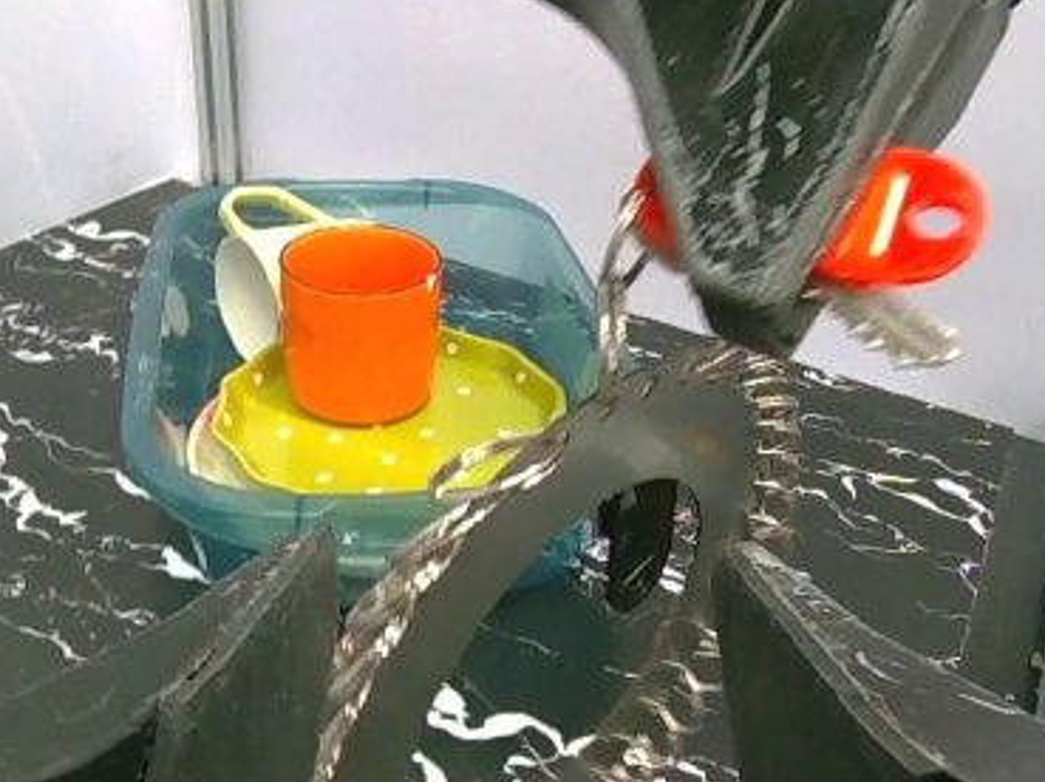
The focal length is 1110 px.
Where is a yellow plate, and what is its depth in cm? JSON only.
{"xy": [494, 392], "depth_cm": 65.7}
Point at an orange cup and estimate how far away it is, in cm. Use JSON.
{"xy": [380, 375], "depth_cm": 59.6}
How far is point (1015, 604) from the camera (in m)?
0.581
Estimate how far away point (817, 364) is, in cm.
77.1
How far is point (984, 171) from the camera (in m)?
0.700
